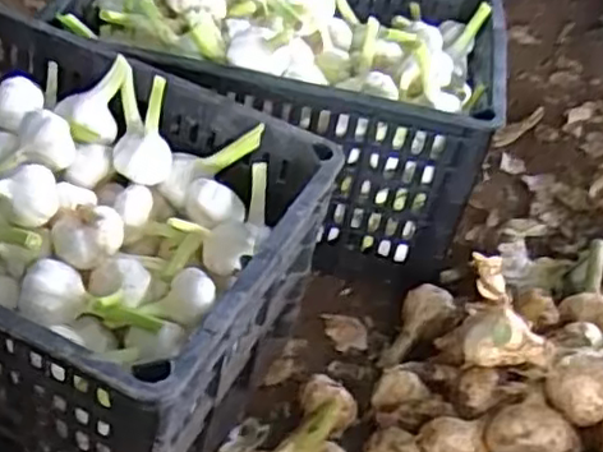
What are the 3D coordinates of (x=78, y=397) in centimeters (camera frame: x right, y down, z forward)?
(-14.4, 11.1, 49.2)

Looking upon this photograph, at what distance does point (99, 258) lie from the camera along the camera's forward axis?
0.578 m

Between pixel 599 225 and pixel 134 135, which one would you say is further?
pixel 599 225

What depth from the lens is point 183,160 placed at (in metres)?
0.678

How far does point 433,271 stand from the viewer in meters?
0.845

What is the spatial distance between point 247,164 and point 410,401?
0.250 metres

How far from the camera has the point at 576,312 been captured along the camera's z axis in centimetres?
73.9

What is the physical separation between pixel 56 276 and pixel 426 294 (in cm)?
38.6

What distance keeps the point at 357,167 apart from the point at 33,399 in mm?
390

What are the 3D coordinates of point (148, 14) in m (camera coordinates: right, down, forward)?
(-0.148, -0.204, 0.748)

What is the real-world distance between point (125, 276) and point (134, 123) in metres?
0.156

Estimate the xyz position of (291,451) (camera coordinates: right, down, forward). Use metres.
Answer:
(-0.009, 0.187, 0.648)

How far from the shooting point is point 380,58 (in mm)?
828

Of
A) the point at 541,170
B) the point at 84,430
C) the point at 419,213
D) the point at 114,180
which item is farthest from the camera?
the point at 541,170

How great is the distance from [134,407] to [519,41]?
3.216ft

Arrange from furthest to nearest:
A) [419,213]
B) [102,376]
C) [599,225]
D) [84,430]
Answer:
[599,225] > [419,213] > [84,430] > [102,376]

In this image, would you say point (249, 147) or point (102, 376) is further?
point (249, 147)

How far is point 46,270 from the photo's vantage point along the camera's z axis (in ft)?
1.849

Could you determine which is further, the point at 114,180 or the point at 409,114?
the point at 409,114

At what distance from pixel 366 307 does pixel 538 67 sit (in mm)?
541

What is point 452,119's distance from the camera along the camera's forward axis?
713 millimetres

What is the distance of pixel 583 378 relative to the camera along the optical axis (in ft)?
2.018

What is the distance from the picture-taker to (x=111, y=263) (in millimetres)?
582
